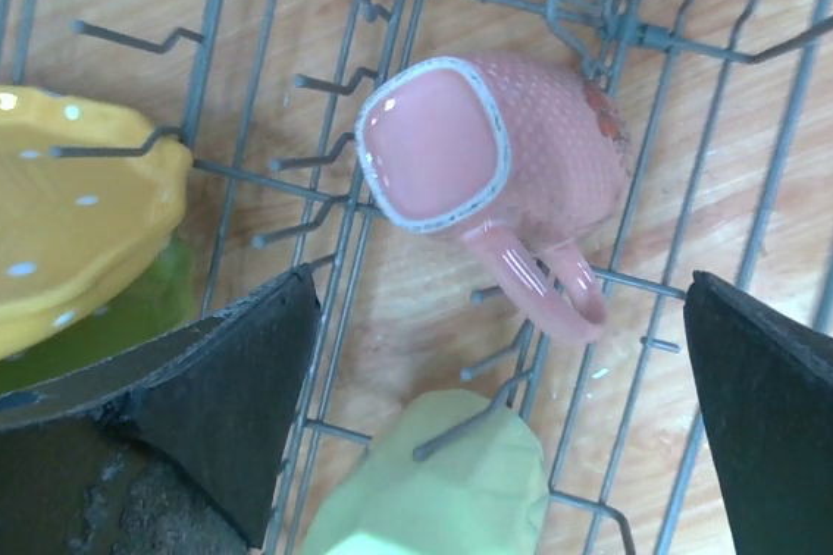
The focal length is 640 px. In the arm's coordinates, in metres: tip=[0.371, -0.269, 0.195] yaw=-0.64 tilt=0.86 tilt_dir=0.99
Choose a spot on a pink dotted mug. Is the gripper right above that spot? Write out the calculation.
Pink dotted mug: pixel (489, 151)
Spot straight below the gripper: (512, 258)
Offset right in the image ≈ -0.007 m
Offset up in the image ≈ 0.032 m
Image right, in the arm's axes = (cos(yaw), sin(yaw)) = (cos(-0.64), sin(-0.64)) = (0.802, -0.597)
Image up, in the arm's axes = (-sin(yaw), cos(yaw)) = (0.597, 0.802)
Move = offset right × image right + offset up × image up = -0.007 × (0.802, -0.597) + 0.032 × (0.597, 0.802) = (0.013, 0.030) m
Goal = tip + move = (0.371, -0.269) + (0.013, 0.030) = (0.384, -0.239) m
Length of the move = √(0.013² + 0.030²) = 0.033 m
Lined up (within 0.02 m)? 0.033 ≥ 0.02, so no
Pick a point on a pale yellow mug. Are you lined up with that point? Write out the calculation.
Pale yellow mug: pixel (438, 480)
Spot straight below the gripper: (512, 258)
Offset right in the image ≈ -0.025 m
Offset up in the image ≈ -0.079 m
Image right, in the arm's axes = (cos(yaw), sin(yaw)) = (cos(-0.64), sin(-0.64)) = (0.802, -0.597)
Image up, in the arm's axes = (-sin(yaw), cos(yaw)) = (0.597, 0.802)
Move = offset right × image right + offset up × image up = -0.025 × (0.802, -0.597) + (-0.079) × (0.597, 0.802) = (-0.067, -0.048) m
Goal = tip + move = (0.371, -0.269) + (-0.067, -0.048) = (0.304, -0.317) m
Length of the move = √((-0.067)² + (-0.048)²) = 0.082 m
Lined up (within 0.02 m)? 0.082 ≥ 0.02, so no
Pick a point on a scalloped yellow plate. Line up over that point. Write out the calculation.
Scalloped yellow plate: pixel (6, 218)
Spot straight below the gripper: (512, 258)
Offset right in the image ≈ -0.181 m
Offset up in the image ≈ 0.009 m
Image right, in the arm's axes = (cos(yaw), sin(yaw)) = (cos(-0.64), sin(-0.64)) = (0.802, -0.597)
Image up, in the arm's axes = (-sin(yaw), cos(yaw)) = (0.597, 0.802)
Move = offset right × image right + offset up × image up = -0.181 × (0.802, -0.597) + 0.009 × (0.597, 0.802) = (-0.140, 0.115) m
Goal = tip + move = (0.371, -0.269) + (-0.140, 0.115) = (0.231, -0.154) m
Length of the move = √((-0.140)² + 0.115²) = 0.181 m
Lined up already (within 0.02 m)? 0.181 ≥ 0.02, so no
